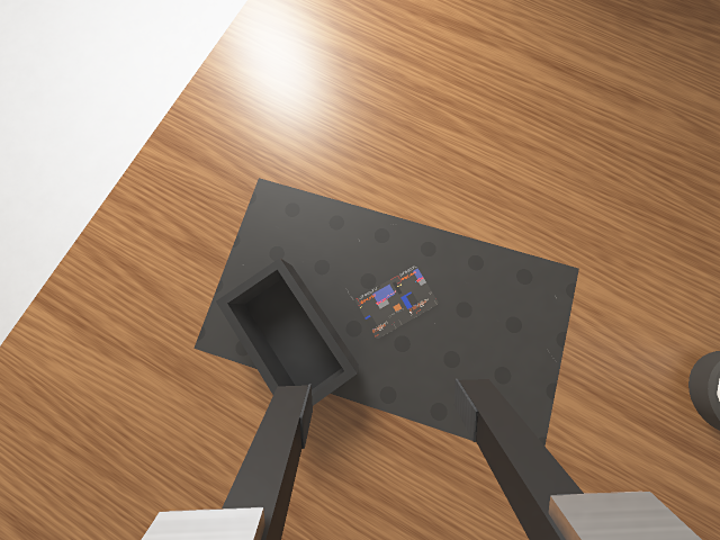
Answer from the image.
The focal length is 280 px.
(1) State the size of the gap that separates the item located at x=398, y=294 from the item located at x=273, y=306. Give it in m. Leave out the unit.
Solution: 0.034
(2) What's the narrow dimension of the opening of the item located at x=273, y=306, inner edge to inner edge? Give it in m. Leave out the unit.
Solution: 0.062
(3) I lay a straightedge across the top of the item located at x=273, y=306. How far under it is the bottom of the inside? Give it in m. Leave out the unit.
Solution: 0.041
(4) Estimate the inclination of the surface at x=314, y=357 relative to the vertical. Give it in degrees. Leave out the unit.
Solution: 90
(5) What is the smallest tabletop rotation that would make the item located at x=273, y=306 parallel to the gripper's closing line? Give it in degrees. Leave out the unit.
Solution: 57
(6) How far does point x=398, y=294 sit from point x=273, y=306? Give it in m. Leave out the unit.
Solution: 0.149
